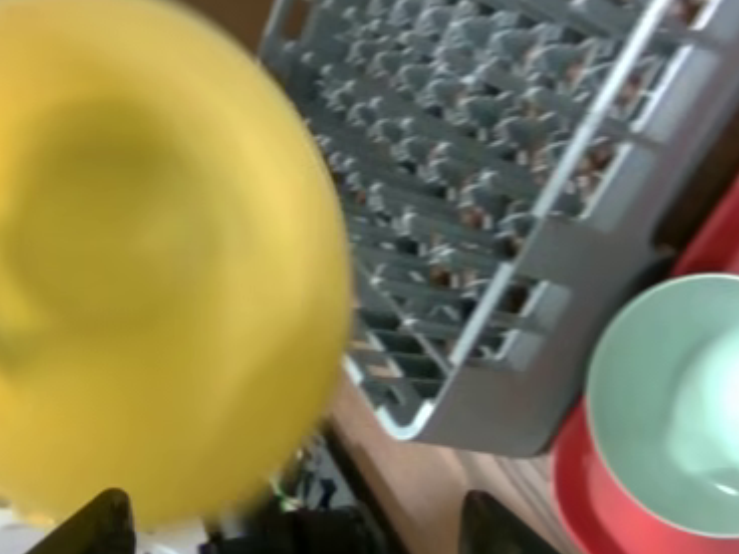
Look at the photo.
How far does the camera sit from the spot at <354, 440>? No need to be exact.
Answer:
Approximately 611 millimetres.
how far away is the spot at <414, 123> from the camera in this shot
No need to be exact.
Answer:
Maybe 566 millimetres.
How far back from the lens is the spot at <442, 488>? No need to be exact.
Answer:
It's 506 millimetres away.
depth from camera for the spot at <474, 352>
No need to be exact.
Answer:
Roughly 384 millimetres from the viewpoint.
